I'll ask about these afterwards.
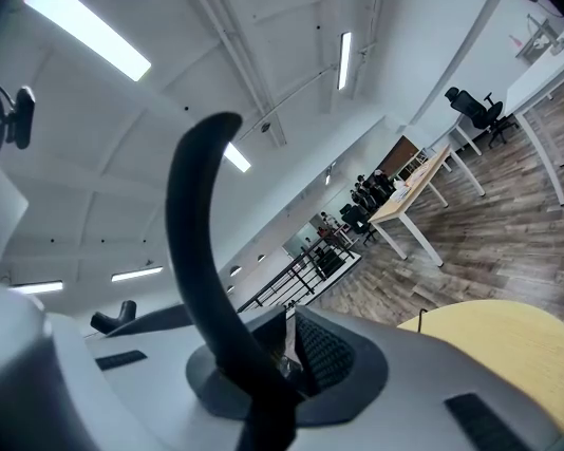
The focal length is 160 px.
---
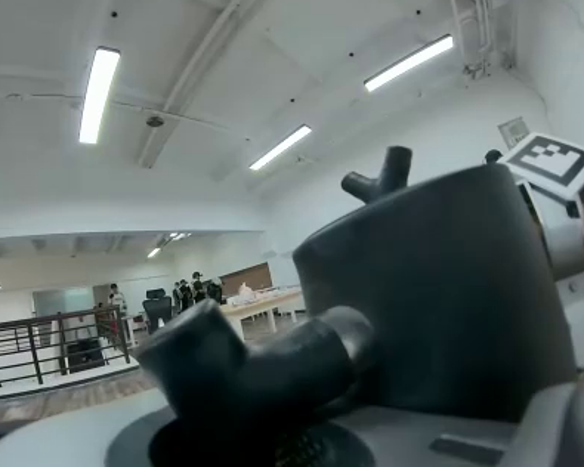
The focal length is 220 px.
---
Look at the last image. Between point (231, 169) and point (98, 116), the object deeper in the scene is point (231, 169).
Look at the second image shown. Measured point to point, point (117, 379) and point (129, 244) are 3.22 meters apart.
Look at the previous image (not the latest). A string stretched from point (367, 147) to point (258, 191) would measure 4.21 meters.
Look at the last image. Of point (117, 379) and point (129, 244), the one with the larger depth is point (129, 244).
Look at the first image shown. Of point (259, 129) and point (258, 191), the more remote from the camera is point (258, 191).
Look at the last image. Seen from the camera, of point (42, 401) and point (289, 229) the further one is point (289, 229).
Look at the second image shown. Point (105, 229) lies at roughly 2.73 meters from the camera.
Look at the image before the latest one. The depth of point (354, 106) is 3.80 meters.
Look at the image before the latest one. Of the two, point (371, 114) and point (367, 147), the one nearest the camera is point (371, 114).
